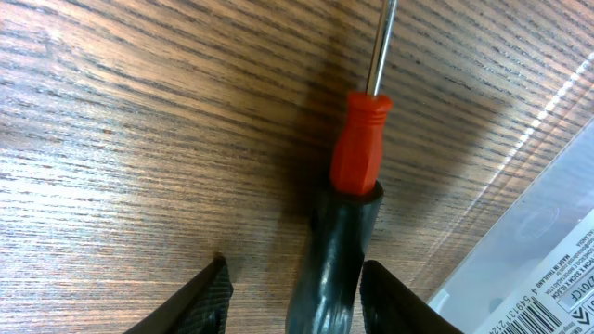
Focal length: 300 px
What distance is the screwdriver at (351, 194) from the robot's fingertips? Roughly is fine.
4 centimeters
